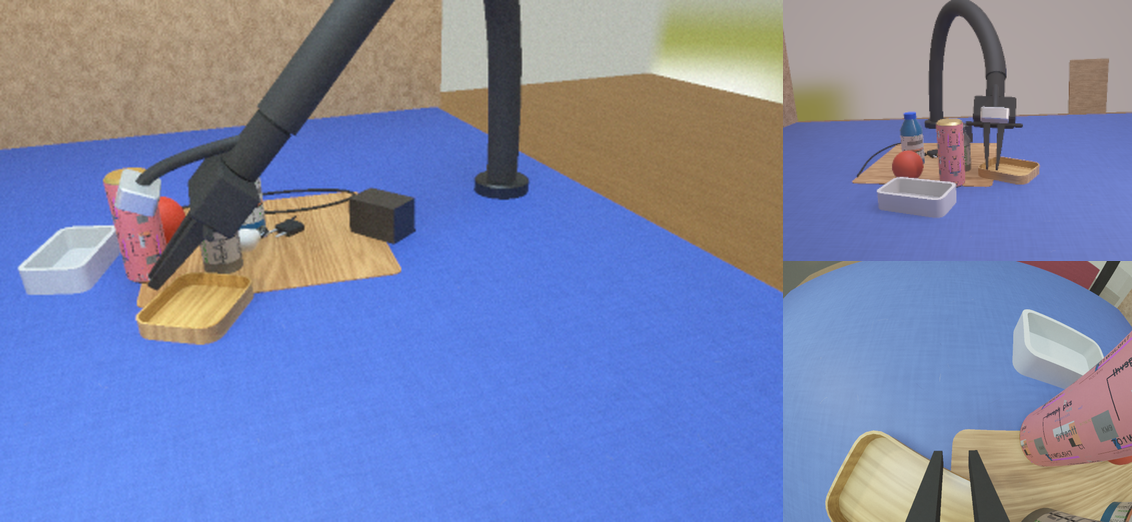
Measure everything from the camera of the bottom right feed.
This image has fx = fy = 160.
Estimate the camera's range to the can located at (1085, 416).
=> About 0.054 meters.
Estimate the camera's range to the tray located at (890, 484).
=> About 0.098 meters.
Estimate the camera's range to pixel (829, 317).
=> About 0.180 meters.
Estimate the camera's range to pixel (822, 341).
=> About 0.158 meters.
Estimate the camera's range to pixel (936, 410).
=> About 0.132 meters.
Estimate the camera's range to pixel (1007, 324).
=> About 0.189 meters.
